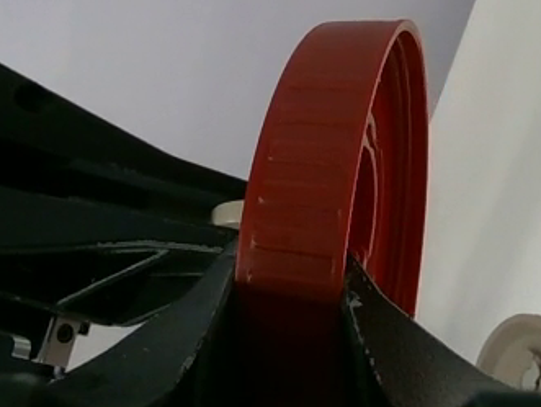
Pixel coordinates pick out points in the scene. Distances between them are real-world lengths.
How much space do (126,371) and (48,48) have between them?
763 mm

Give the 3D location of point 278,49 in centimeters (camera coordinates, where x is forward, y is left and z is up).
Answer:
(78.4, -1.1, 19.1)

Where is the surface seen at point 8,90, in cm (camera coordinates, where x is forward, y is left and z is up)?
(16.2, 6.6, 2.9)

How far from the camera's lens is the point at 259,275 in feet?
0.368

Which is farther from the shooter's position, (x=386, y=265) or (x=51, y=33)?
(x=51, y=33)

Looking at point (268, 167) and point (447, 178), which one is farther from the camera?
point (447, 178)

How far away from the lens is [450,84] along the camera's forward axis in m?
0.734

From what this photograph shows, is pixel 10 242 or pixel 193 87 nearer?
pixel 10 242

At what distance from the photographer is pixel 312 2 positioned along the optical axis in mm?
762

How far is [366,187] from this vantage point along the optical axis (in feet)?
0.569

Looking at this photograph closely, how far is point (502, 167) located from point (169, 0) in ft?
1.414

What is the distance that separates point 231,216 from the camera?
0.164 m

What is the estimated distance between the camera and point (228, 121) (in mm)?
820

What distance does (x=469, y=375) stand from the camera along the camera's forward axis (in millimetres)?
77

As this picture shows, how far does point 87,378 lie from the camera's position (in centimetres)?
7.6

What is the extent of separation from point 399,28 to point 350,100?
3.0cm

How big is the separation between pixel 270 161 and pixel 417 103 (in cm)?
8.1
